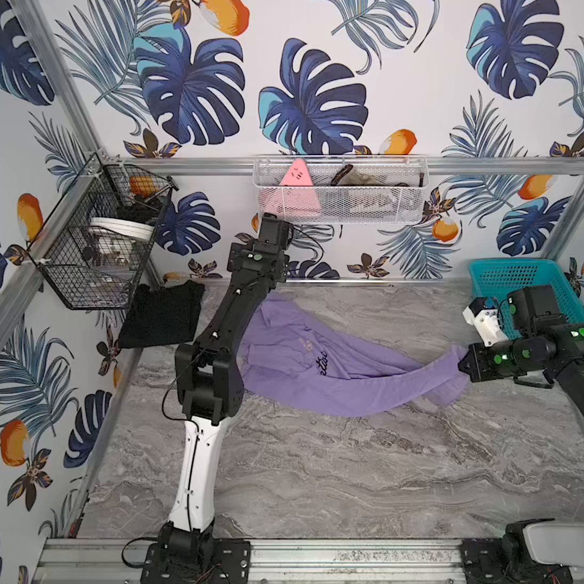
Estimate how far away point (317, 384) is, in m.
0.99
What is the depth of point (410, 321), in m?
1.15
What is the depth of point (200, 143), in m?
0.93
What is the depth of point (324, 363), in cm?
105.1
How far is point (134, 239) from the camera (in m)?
0.81
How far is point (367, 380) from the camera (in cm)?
96.0
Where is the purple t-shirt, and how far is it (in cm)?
(299, 358), 105.1 cm
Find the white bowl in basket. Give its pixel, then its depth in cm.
(129, 230), 81.4 cm
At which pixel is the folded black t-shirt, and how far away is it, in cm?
(174, 307), 113.9 cm
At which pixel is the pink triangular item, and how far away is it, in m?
(296, 195), 0.883 m
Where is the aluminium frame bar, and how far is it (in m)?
(349, 166), 0.918 m
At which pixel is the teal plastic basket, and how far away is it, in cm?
(496, 279), 118.7 cm
